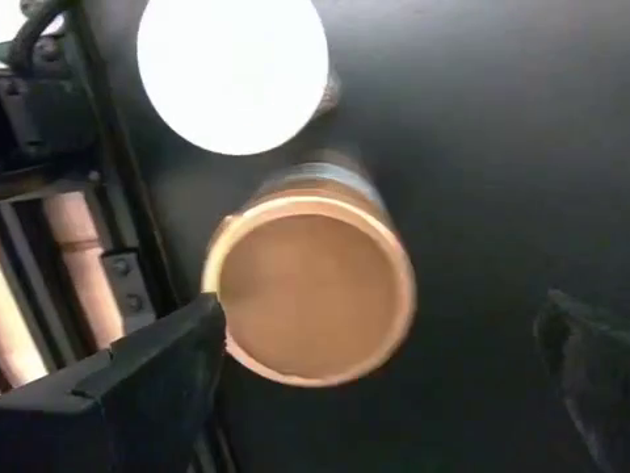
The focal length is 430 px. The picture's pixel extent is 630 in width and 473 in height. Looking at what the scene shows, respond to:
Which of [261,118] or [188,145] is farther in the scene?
[188,145]

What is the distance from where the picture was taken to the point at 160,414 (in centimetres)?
7.5

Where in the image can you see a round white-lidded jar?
(232, 68)

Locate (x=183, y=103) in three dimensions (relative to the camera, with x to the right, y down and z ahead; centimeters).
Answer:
(-3.3, -3.4, 10.9)

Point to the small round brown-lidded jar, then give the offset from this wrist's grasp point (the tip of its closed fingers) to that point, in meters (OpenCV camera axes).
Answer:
[309, 289], offset (-0.018, -0.006, 0.010)

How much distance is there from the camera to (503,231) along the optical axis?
0.753 feet

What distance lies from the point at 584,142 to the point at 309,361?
7.25 inches

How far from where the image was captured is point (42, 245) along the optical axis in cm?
22.5

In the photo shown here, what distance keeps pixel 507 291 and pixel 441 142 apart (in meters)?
0.098

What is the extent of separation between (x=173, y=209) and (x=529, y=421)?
266mm

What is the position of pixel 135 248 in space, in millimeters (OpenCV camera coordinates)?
(-88, 6, 216)

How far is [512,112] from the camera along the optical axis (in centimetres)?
20.7

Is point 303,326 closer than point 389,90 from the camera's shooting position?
Yes

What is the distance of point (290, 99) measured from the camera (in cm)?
10.9

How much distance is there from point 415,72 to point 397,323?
138 mm

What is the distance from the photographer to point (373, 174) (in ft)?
0.732

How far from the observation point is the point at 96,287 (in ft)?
0.789

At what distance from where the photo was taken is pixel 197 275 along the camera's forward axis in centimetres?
25.1

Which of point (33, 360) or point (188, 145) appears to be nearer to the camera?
point (188, 145)
